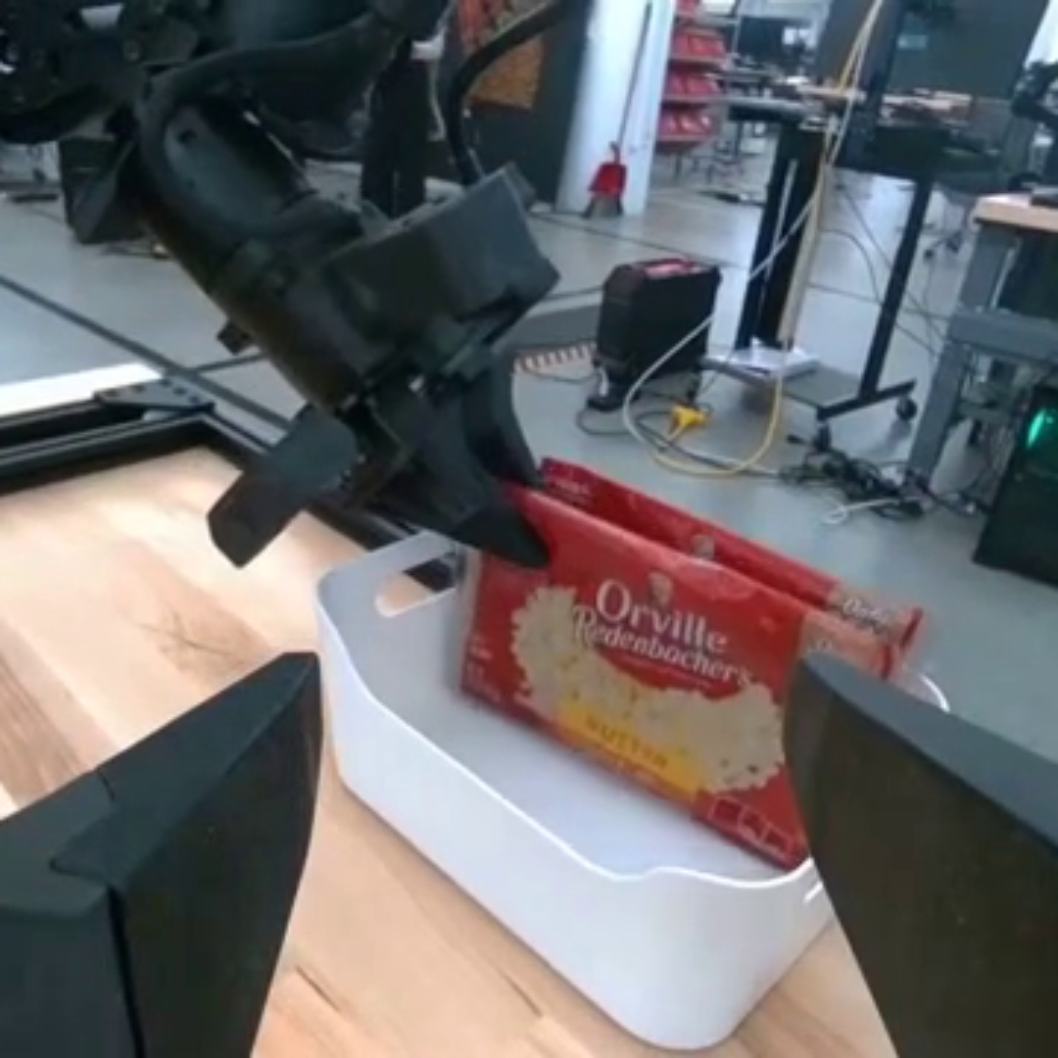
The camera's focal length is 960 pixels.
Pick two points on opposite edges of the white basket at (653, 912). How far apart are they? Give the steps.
True size ≈ 19.3 cm
Edge pixels: (317, 593), (766, 991)
Size in pixels = √((766 - 317)² + (991 - 593)²) = 600 px
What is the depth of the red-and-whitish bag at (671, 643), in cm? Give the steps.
True size ≈ 8.9 cm
Edge pixels: (614, 766), (711, 561)
Size in pixels = √((711 - 614)² + (766 - 561)²) = 227 px
Depth = focal length · true size / size in pixels = 960 · 8.9 / 227 = 37.6 cm
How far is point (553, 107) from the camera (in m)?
5.57
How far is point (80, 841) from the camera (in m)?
0.06
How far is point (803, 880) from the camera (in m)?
0.26
